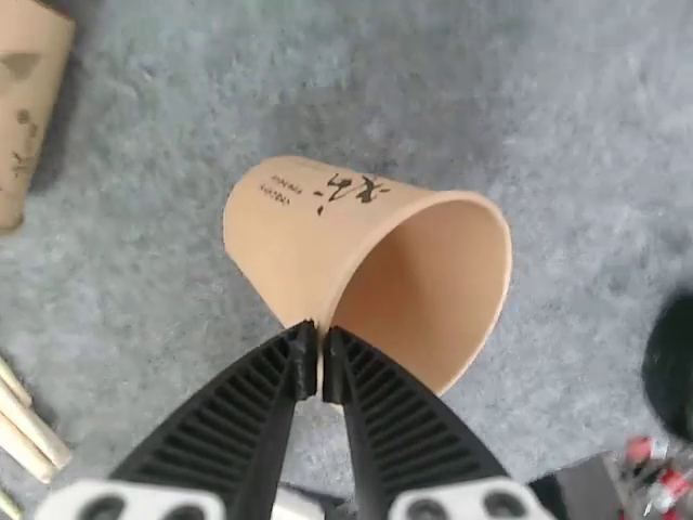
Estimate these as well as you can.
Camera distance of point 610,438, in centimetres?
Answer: Somewhere near 27 centimetres.
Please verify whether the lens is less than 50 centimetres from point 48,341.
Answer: Yep
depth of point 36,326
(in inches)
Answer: I'd estimate 10 inches.
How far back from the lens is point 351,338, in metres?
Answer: Its depth is about 0.12 metres.
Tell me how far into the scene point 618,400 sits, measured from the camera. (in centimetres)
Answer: Close to 27 centimetres.
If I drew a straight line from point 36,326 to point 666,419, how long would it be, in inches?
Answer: They're about 13 inches apart.
